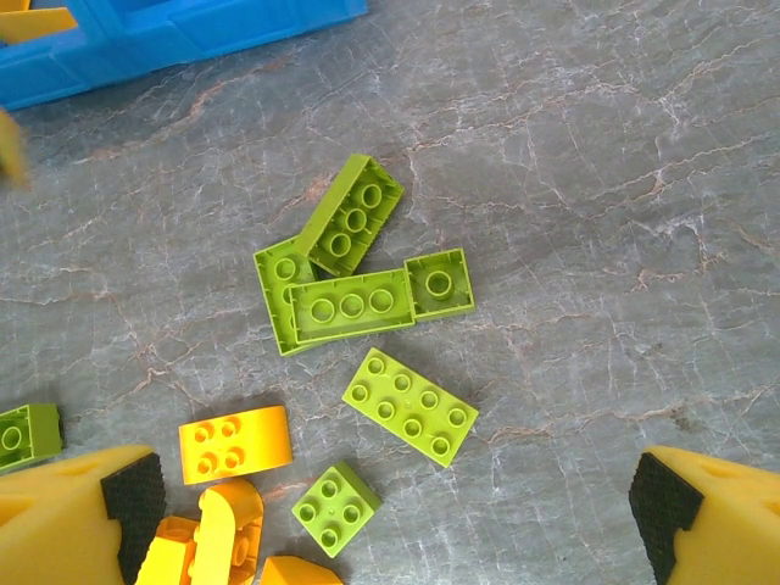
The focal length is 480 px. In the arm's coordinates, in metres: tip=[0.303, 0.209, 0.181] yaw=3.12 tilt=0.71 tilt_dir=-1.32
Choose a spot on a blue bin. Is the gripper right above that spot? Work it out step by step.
Blue bin: at (126, 39)
Going straight down, the gripper lands at: (462, 425)
Gap right in the image ≈ -0.191 m
Gap up in the image ≈ 0.222 m
Image right, in the arm's axes = (cos(yaw), sin(yaw)) = (cos(3.12), sin(3.12)) = (-1.000, 0.022)
Image up, in the arm's axes = (-sin(yaw), cos(yaw)) = (-0.022, -1.000)
Move = gap right · image right + gap up · image up = -0.191 · (-1.000, 0.022) + 0.222 · (-0.022, -1.000) = (0.186, -0.226) m
New position = tip + move = (0.303, 0.209) + (0.186, -0.226) = (0.489, -0.017) m
Distance to move = √(0.186² + (-0.226)²) = 0.293 m
Lined up (within 0.02 m)? 0.293 ≥ 0.02, so no
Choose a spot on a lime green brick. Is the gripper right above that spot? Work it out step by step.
Lime green brick: at (405, 402)
Going straight down, the gripper lands at: (462, 425)
Gap right in the image ≈ -0.028 m
Gap up in the image ≈ 0.010 m
Image right, in the arm's axes = (cos(yaw), sin(yaw)) = (cos(3.12), sin(3.12)) = (-1.000, 0.022)
Image up, in the arm's axes = (-sin(yaw), cos(yaw)) = (-0.022, -1.000)
Move = gap right · image right + gap up · image up = -0.028 · (-1.000, 0.022) + 0.010 · (-0.022, -1.000) = (0.028, -0.011) m
New position = tip + move = (0.303, 0.209) + (0.028, -0.011) = (0.331, 0.198) m
Distance to move = √(0.028² + (-0.011)²) = 0.030 m
Lined up (within 0.02 m)? 0.030 ≥ 0.02, so no
